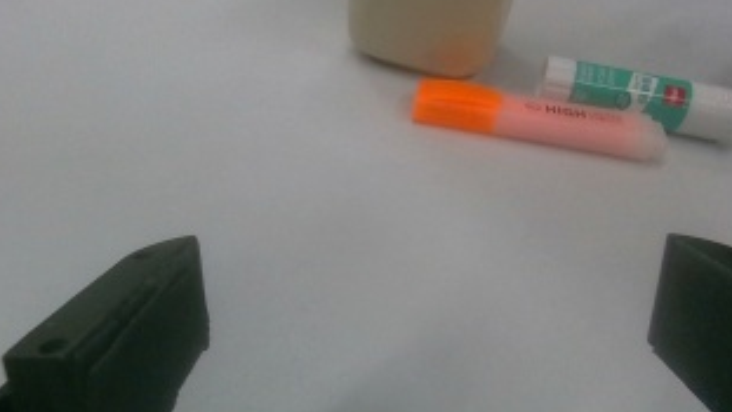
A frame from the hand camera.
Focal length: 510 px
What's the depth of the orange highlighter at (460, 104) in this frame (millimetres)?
around 241 millimetres
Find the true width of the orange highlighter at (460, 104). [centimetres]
around 2.2 centimetres
